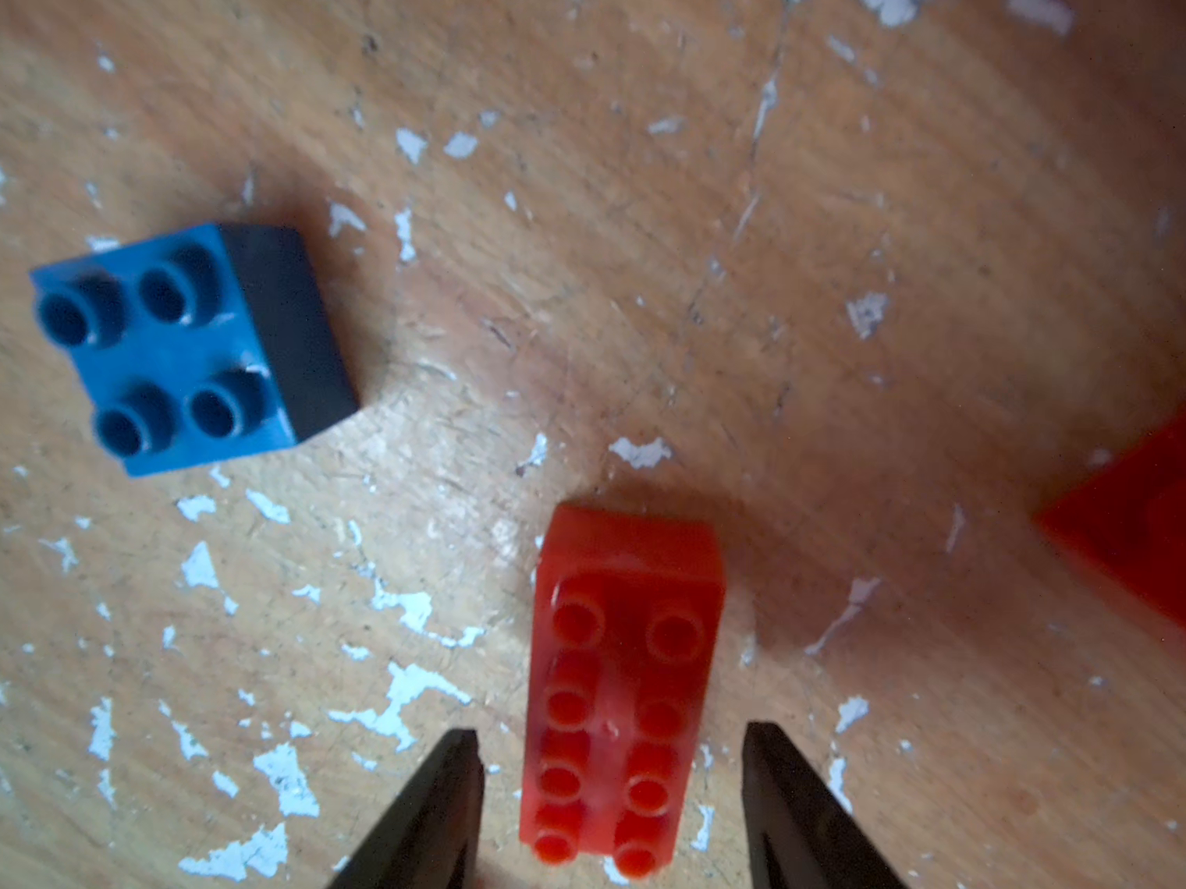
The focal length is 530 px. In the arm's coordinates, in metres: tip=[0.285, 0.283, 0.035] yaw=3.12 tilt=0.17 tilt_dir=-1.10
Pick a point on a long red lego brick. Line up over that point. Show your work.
Long red lego brick: pixel (626, 688)
Going straight down, the gripper lands at: (615, 756)
Offset right in the image ≈ 0.002 m
Offset up in the image ≈ 0.016 m
Image right, in the arm's axes = (cos(yaw), sin(yaw)) = (cos(3.12), sin(3.12)) = (-1.000, 0.022)
Image up, in the arm's axes = (-sin(yaw), cos(yaw)) = (-0.022, -1.000)
Move = offset right · image right + offset up · image up = 0.002 · (-1.000, 0.022) + 0.016 · (-0.022, -1.000) = (-0.002, -0.016) m
New position = tip + move = (0.285, 0.283) + (-0.002, -0.016) = (0.283, 0.267) m
Distance to move = √((-0.002)² + (-0.016)²) = 0.016 m
Lined up to begin with (within 0.02 m)? 0.016 < 0.02, so yes
